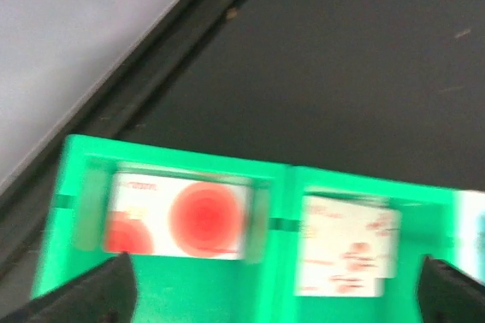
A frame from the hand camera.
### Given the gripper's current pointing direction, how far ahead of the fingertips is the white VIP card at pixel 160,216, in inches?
4.6 in.

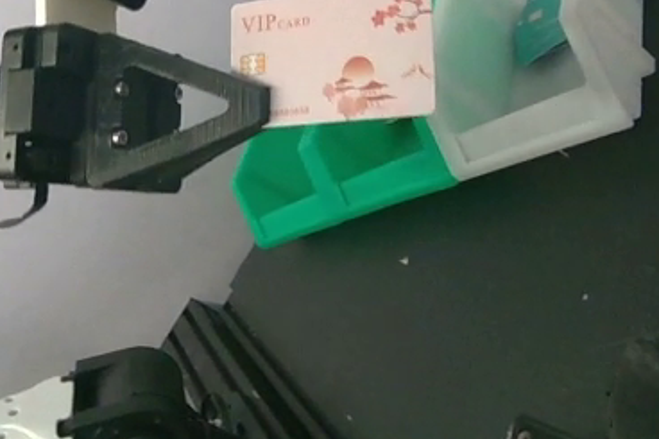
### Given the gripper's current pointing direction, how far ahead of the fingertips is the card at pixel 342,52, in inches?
7.4 in.

